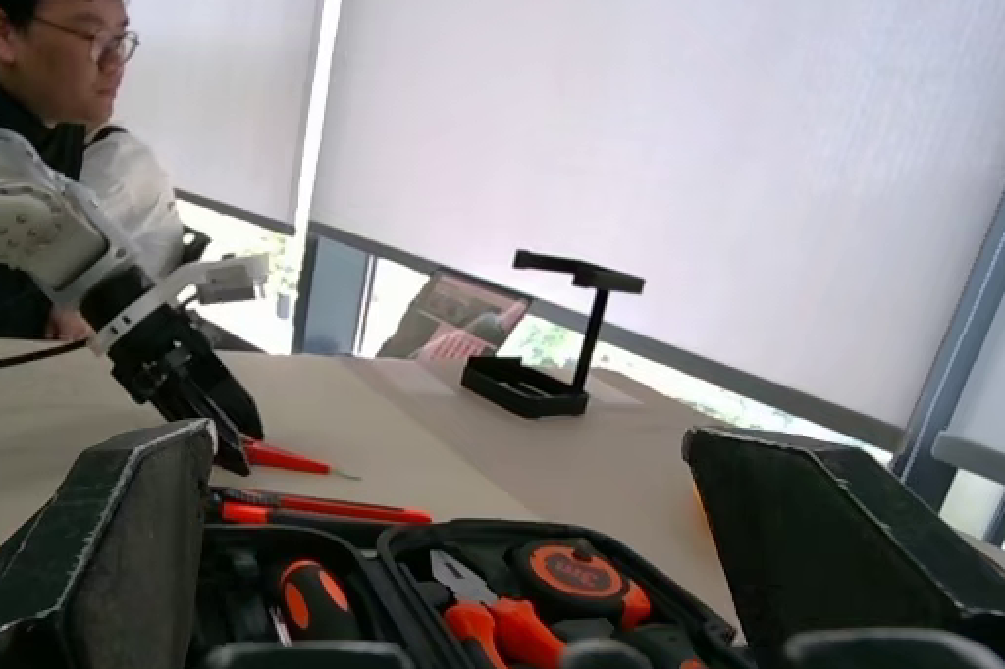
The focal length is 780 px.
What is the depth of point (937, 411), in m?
0.825
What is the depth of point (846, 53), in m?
0.872
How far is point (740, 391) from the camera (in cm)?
94.6
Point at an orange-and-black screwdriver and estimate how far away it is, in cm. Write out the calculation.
Pixel: (317, 603)
Opposite edges: (285, 610), (346, 596)
Size in pixels = √((346 - 285)² + (610 - 596)²) = 63 px
True size ≈ 2.5 cm
Depth = focal length · true size / size in pixels = 780 · 2.5 / 63 = 31.0 cm
